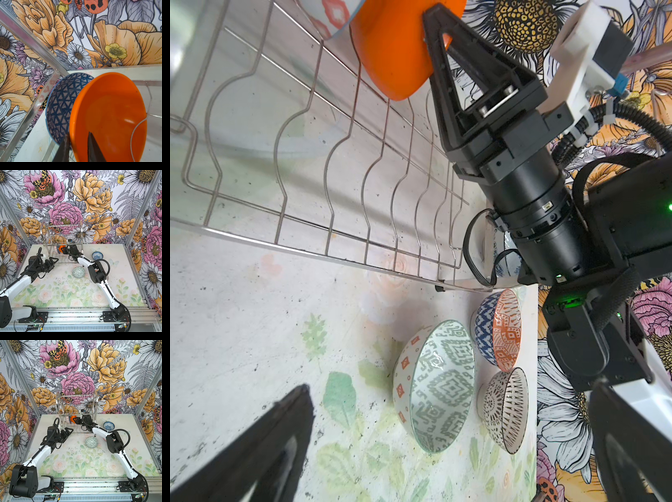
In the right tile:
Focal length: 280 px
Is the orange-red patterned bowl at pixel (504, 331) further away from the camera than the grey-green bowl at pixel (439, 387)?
yep
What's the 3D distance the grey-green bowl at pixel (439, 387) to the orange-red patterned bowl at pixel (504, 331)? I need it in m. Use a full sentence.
The grey-green bowl at pixel (439, 387) and the orange-red patterned bowl at pixel (504, 331) sit about 0.188 metres from each other.
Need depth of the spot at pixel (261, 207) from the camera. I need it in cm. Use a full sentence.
The spot at pixel (261, 207) has a depth from the camera of 22.0 centimetres.
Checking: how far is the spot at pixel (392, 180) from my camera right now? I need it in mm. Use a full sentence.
Looking through the camera, the spot at pixel (392, 180) is about 325 millimetres away.
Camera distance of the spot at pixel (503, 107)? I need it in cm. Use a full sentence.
In this image, the depth of the spot at pixel (503, 107) is roughly 16.9 centimetres.
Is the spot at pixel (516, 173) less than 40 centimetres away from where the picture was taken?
yep
